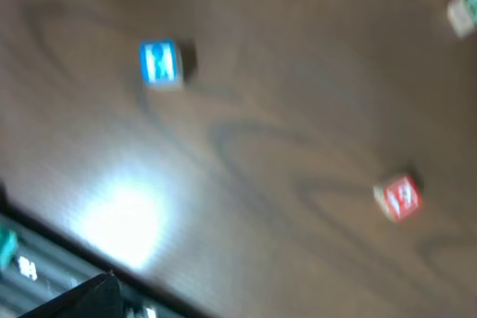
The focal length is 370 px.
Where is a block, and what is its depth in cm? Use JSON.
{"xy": [160, 60], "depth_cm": 32.1}
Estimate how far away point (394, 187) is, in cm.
34.3
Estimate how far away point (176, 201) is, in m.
0.36
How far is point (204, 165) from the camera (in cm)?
35.7
